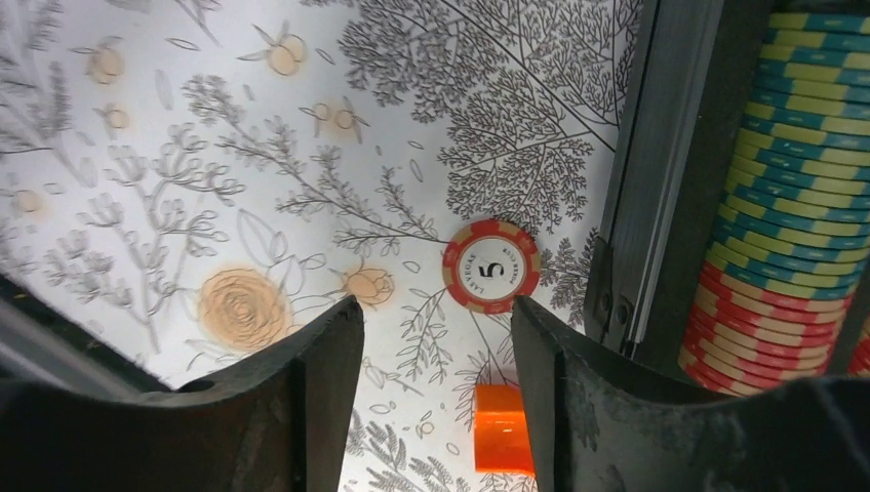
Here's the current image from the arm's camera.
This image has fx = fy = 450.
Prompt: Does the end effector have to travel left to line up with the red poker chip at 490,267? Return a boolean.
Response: False

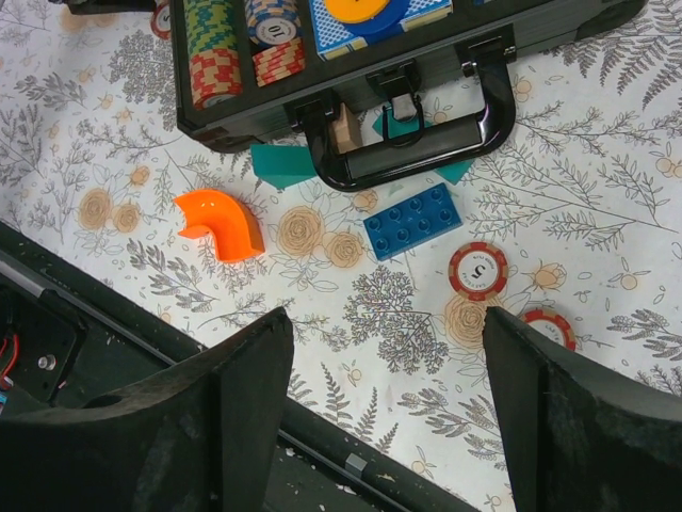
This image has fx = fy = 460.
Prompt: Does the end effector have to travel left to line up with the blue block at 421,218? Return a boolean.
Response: False

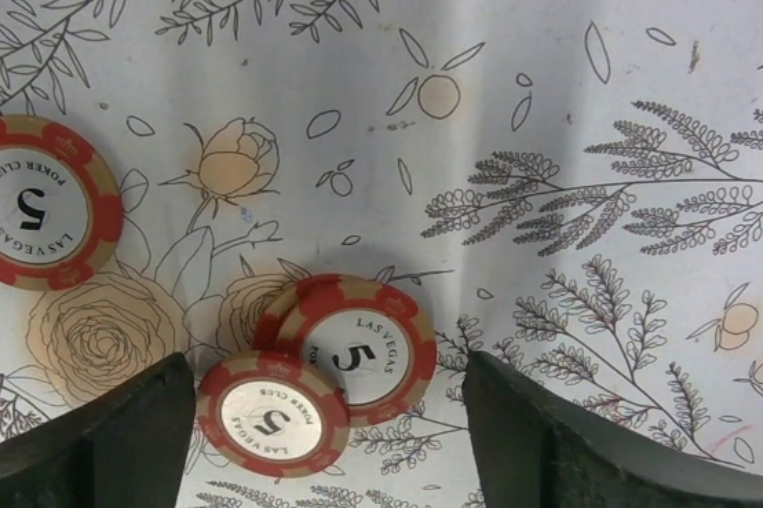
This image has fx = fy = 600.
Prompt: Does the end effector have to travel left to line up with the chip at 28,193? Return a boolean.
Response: True

